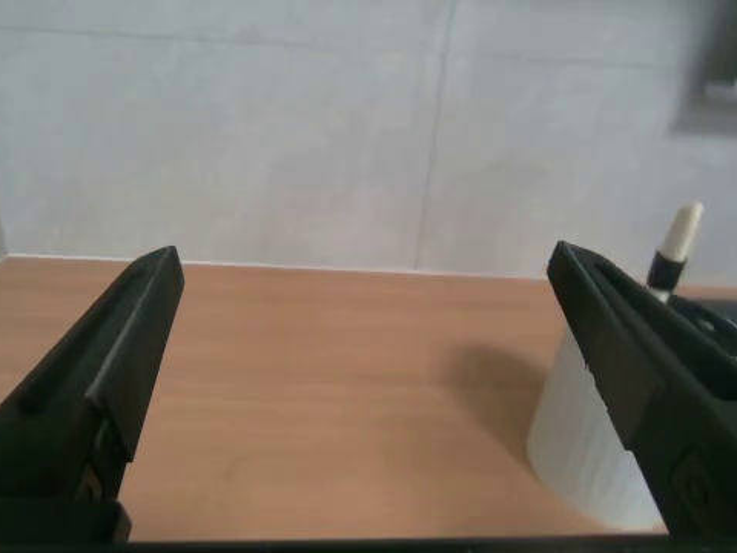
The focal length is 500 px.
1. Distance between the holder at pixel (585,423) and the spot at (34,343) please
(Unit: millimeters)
698 mm
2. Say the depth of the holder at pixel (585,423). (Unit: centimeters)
46.1 cm
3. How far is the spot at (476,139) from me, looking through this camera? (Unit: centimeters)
88.6 cm
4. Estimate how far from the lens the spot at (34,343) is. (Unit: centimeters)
66.2 cm
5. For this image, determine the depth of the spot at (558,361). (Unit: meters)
0.485 m
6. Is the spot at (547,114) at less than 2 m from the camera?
yes
